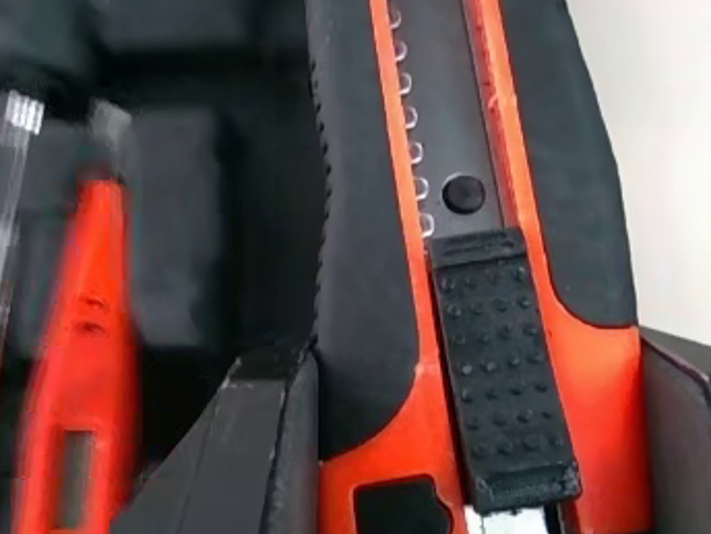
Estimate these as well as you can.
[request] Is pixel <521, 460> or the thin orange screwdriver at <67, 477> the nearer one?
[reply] pixel <521, 460>
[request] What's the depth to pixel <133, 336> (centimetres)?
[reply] 15.5 cm
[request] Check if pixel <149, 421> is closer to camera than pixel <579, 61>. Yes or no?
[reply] no
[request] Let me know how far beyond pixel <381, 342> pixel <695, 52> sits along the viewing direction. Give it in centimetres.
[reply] 9.5 cm
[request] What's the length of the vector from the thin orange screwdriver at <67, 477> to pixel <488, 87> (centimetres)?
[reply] 9.6 cm
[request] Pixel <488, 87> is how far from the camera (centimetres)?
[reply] 10.8 cm
